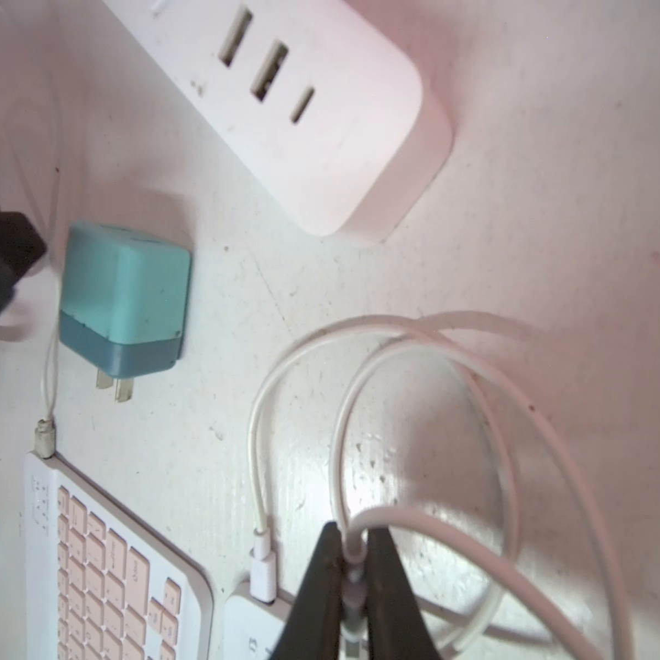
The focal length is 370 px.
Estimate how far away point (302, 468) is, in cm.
12.9
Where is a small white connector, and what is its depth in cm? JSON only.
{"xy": [264, 557], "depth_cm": 13.6}
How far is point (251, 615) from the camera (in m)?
0.143
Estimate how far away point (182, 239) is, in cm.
14.2
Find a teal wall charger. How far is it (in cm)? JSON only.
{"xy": [125, 282], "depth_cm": 12.4}
